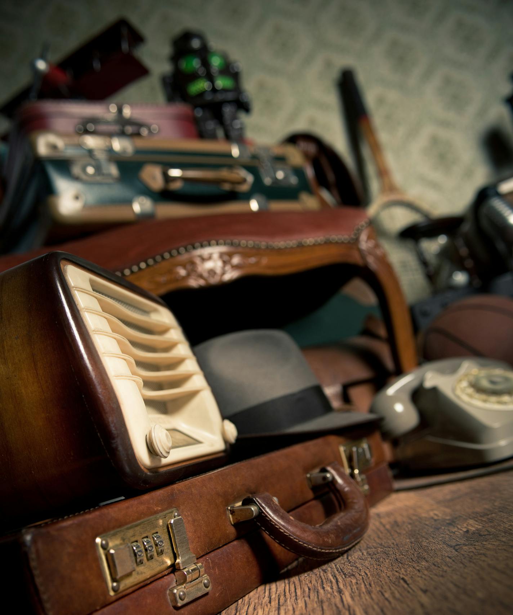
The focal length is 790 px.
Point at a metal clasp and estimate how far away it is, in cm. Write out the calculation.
Pixel: (186, 567)
Opposite edges: (176, 510), (191, 600)
Apparent span = √((191 − 176)² + (600 − 510)²) = 91 px
Actual span ≈ 5.7 cm
Depth = focal length × actual span ÷ apparent span = 790 × 5.7 ÷ 91 = 49.5 cm
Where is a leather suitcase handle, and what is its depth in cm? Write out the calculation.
Pixel: (322, 533)
Opposite edges: (262, 528), (367, 515)
Apparent span = √((367 − 262)² + (528 − 515)²) = 106 px
Actual span ≈ 7.3 cm
Depth = focal length × actual span ÷ apparent span = 790 × 7.3 ÷ 106 = 54.4 cm
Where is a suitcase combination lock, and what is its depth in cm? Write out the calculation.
Pixel: (152, 557)
Opposite edges: (96, 542), (208, 575)
Apparent span = √((208 − 96)² + (575 − 542)²) = 117 px
Actual span ≈ 7.1 cm
Depth = focal length × actual span ÷ apparent span = 790 × 7.1 ÷ 117 = 47.9 cm
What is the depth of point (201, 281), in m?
0.785
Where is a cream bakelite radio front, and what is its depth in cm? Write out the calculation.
Pixel: (150, 373)
Opposite edges: (71, 264), (200, 455)
Apparent span = √((200 − 71)² + (455 − 264)²) = 230 px
Actual span ≈ 17.3 cm
Depth = focal length × actual span ÷ apparent span = 790 × 17.3 ÷ 230 = 59.4 cm
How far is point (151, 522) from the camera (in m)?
0.483
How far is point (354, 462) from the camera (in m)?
0.723
